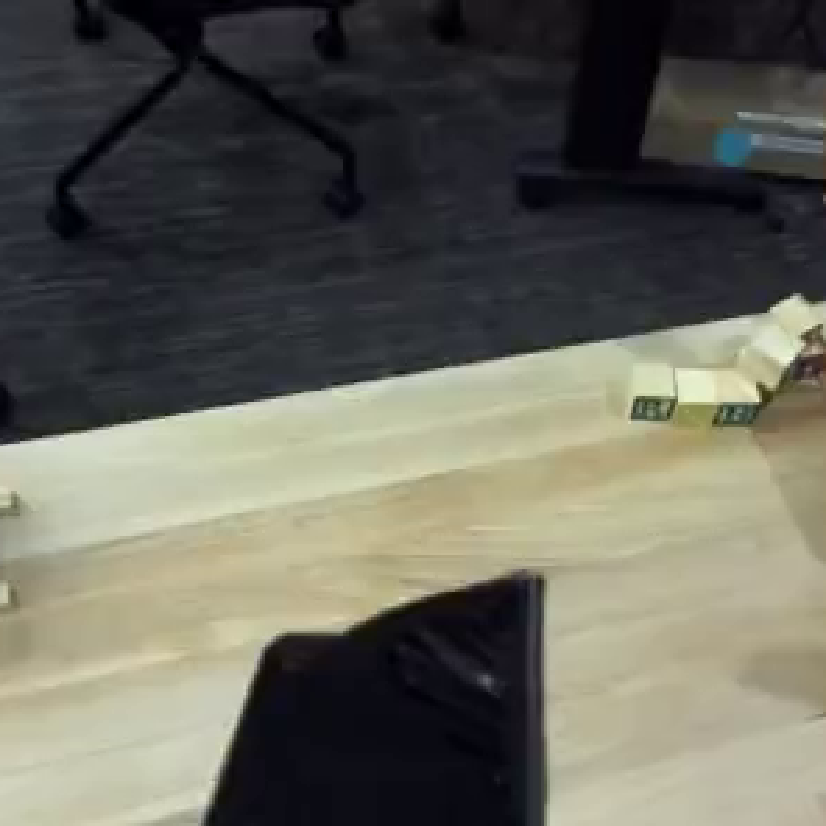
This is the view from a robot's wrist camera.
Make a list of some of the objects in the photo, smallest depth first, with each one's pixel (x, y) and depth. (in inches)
- wooden block: [771, 355], 28.0 in
- wooden block: [648, 394], 28.4 in
- wooden block: [696, 392], 28.6 in
- wooden block: [740, 403], 28.7 in
- wooden block: [796, 316], 28.7 in

